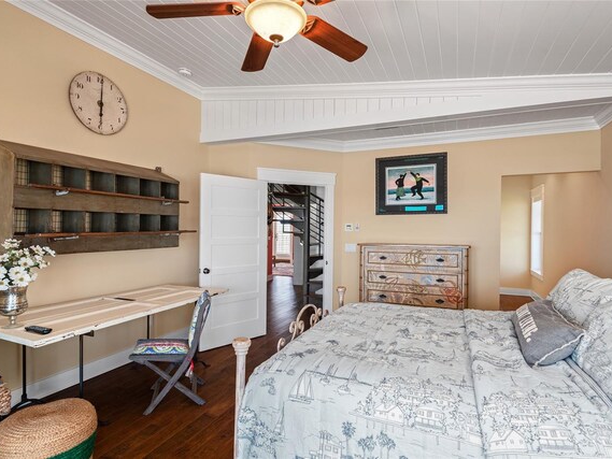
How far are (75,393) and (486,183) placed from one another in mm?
4628

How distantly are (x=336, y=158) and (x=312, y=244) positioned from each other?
2.62m

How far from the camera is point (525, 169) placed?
12.9 feet

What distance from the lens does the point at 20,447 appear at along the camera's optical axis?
1.56 metres

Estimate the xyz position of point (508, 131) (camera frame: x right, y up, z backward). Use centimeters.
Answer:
(239, 115, -398)

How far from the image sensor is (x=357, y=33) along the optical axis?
2.41m

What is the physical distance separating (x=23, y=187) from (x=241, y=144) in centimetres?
239

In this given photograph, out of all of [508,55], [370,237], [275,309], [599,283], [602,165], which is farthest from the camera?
[275,309]

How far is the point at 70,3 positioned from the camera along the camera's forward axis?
2485mm

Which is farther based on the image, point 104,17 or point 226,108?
point 226,108

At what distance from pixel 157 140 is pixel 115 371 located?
2.23 metres

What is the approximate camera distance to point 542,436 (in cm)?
120

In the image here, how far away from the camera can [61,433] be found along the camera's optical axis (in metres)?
1.64

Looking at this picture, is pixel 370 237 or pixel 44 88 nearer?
pixel 44 88

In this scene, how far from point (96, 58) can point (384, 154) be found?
3.36 m

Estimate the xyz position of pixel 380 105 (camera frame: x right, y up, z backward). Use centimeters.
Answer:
(69, 115, -316)

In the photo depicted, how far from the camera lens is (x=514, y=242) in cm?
632

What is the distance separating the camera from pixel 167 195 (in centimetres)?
353

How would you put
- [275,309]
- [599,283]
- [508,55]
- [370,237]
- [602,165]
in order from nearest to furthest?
[599,283]
[508,55]
[602,165]
[370,237]
[275,309]

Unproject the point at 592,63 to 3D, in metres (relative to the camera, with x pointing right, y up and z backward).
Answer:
(2.14, 1.24, -2.51)

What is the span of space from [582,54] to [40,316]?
4.17m

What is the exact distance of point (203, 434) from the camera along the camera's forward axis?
2243mm

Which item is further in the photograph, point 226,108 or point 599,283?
point 226,108
